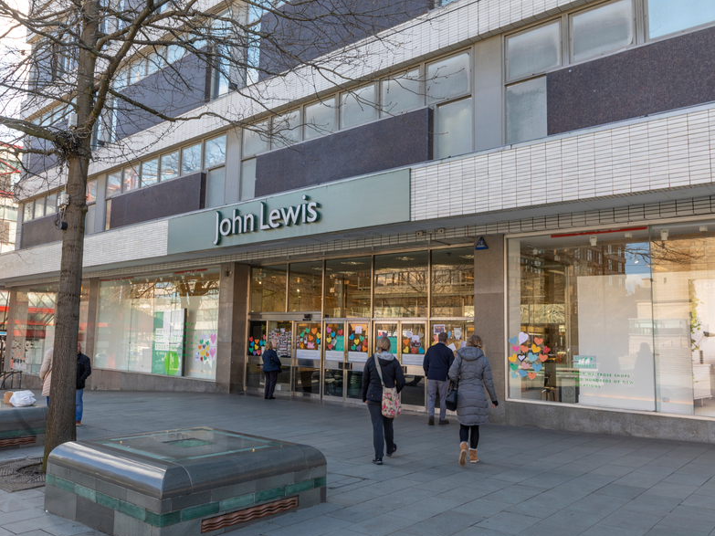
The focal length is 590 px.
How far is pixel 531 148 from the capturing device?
9923 mm

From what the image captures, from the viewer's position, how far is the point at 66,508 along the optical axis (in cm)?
520

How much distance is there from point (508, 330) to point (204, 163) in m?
10.1

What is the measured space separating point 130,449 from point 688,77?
9.13m

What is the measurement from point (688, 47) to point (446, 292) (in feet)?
20.3

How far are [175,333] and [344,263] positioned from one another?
701 cm

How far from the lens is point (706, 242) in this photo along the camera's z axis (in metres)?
9.65

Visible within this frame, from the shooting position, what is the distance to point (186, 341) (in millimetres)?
18320

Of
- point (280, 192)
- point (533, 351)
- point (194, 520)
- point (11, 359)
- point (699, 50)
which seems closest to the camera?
point (194, 520)

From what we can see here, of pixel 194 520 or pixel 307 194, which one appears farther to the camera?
pixel 307 194

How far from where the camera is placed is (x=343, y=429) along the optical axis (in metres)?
10.5

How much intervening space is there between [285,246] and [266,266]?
2.24 m

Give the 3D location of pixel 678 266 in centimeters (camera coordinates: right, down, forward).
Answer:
(522, -3, 986)

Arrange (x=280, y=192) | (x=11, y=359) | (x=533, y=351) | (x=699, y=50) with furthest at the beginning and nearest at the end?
(x=11, y=359), (x=280, y=192), (x=533, y=351), (x=699, y=50)

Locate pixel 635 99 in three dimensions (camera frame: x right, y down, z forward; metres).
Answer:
(4.33, -2.64, 9.48)

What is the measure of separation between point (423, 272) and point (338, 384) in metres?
3.74

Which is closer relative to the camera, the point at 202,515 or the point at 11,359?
the point at 202,515

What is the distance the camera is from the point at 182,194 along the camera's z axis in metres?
17.1

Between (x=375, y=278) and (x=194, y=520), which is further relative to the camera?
(x=375, y=278)

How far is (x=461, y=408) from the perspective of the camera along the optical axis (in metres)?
7.56

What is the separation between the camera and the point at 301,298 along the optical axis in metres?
16.0

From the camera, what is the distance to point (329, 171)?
13236 millimetres

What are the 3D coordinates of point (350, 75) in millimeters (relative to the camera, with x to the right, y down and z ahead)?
(-170, -4225, 12926)
